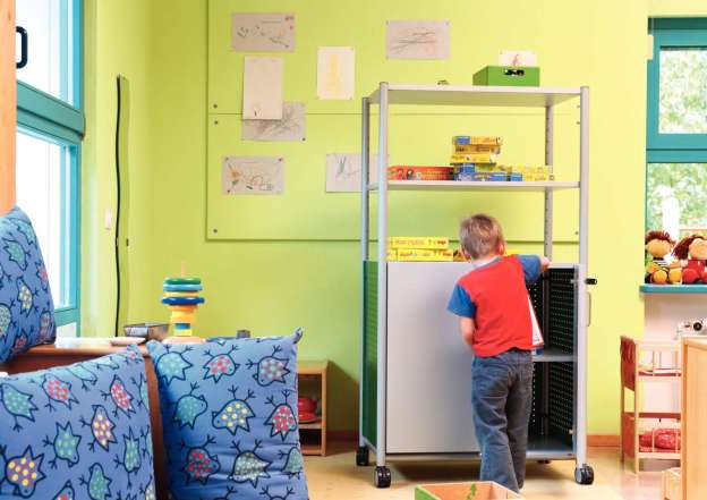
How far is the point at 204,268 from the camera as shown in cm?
454

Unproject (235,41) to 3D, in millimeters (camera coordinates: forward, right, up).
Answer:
(4500, -579, 1019)

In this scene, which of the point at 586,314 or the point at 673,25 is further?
the point at 673,25

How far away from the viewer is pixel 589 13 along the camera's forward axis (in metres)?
4.52

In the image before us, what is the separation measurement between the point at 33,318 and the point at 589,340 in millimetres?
3105

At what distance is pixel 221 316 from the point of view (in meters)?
4.53

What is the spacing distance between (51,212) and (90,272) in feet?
0.95

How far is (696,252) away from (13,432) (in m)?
3.85

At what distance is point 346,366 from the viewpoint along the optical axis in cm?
457

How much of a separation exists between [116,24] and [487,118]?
1.81 metres

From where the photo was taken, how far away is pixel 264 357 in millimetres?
2018

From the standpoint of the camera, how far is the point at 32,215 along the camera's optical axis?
3.13 metres

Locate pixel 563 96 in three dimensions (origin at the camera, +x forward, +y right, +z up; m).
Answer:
(3.97, 0.91, 0.66)

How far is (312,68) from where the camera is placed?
177 inches

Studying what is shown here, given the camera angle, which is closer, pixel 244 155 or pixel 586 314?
pixel 586 314

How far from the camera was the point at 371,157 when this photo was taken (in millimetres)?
4480

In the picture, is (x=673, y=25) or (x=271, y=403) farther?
(x=673, y=25)

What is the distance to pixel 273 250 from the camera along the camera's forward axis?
4547mm

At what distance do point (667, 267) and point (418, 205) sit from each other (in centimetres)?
127

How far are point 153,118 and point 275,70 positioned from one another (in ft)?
2.11

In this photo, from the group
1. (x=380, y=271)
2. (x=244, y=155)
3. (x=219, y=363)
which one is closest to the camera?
(x=219, y=363)

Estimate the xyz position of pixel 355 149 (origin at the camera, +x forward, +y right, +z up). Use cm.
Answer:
(450, 1, 49)

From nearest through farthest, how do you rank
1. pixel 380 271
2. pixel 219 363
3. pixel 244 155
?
pixel 219 363 → pixel 380 271 → pixel 244 155
